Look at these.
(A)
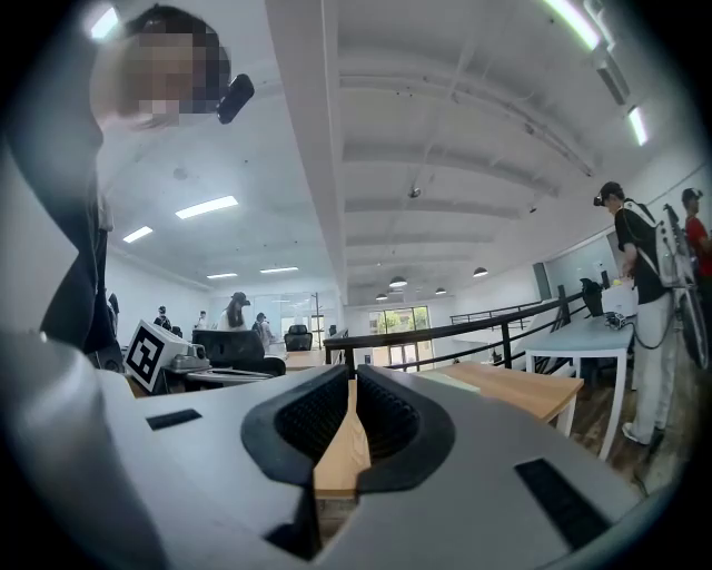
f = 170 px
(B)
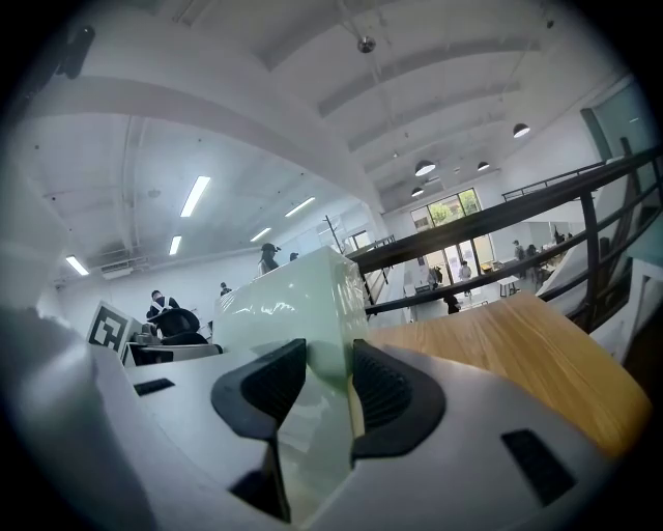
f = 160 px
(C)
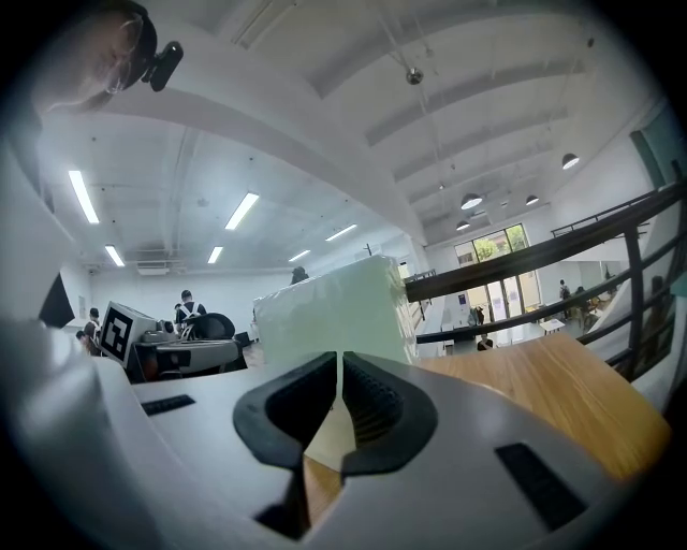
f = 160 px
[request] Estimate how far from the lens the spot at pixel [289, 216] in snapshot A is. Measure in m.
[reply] 3.91
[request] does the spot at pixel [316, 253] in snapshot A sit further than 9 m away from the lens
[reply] No
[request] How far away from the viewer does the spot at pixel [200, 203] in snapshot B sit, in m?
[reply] 3.49
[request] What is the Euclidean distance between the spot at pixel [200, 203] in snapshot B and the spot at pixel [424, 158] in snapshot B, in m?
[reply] 8.03
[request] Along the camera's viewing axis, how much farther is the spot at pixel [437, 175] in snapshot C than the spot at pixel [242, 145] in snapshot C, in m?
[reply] 1.95
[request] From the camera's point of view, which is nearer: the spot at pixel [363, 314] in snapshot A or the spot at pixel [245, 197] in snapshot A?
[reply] spot at pixel [245, 197] in snapshot A
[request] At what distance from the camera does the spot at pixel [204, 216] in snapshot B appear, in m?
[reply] 4.12
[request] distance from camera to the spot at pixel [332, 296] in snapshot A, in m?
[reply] 6.74
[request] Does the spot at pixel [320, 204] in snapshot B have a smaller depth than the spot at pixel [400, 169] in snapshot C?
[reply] No
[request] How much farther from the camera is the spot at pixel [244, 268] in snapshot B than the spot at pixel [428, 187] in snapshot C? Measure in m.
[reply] 2.12
